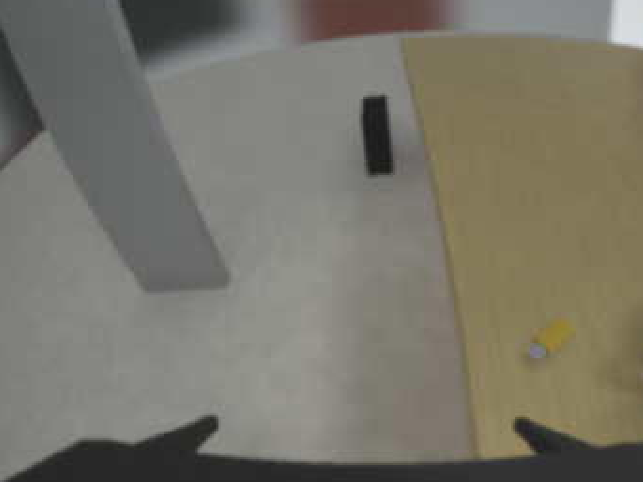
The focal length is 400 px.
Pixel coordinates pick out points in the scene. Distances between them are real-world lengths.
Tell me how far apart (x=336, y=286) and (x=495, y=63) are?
31.39 inches

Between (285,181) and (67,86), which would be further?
(285,181)

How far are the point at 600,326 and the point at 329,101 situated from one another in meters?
2.418

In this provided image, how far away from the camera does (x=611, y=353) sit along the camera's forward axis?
0.786 feet

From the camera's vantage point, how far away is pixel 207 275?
1.319 m

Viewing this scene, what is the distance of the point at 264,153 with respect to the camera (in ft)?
6.795

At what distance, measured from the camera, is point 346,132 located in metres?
2.081

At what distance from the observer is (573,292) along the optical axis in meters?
0.290

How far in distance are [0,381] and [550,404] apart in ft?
6.105

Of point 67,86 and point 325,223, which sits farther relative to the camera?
point 325,223

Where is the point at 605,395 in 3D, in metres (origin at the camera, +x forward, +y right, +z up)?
(0.217, 0.199, -0.103)

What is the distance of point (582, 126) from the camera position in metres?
0.503

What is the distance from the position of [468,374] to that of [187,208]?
1023 millimetres

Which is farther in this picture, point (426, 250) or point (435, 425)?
point (426, 250)

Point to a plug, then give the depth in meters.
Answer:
(550, 340), 0.252 meters

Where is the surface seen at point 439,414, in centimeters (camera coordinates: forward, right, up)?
(87.1, 28.1, -41.3)

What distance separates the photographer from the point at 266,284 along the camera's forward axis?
1327 millimetres

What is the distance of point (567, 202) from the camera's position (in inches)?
14.85
